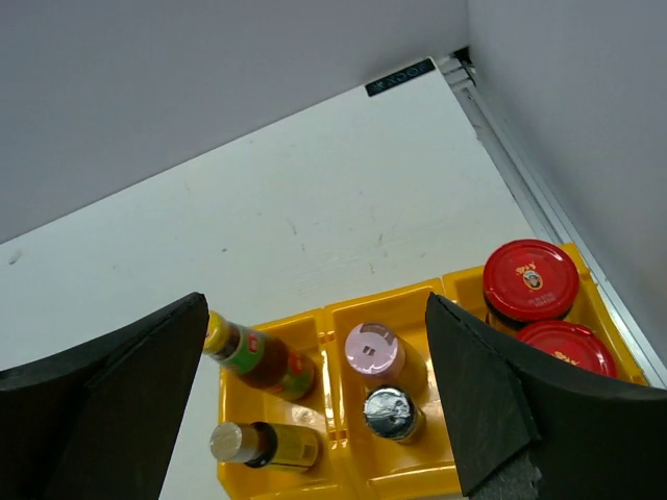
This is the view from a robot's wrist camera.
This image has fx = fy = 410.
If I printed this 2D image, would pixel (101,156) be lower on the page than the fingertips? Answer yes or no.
No

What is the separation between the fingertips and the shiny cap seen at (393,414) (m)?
Around 0.202 metres

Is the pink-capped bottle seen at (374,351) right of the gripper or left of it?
Right

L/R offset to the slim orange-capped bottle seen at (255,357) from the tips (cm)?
Left: 6.1 centimetres

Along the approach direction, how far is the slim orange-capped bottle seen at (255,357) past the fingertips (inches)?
Around 2.9 inches

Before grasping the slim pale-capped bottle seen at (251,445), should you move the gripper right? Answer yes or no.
No

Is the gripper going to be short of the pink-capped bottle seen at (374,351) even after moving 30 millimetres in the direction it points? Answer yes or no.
Yes

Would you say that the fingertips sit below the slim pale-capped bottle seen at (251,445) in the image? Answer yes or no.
No

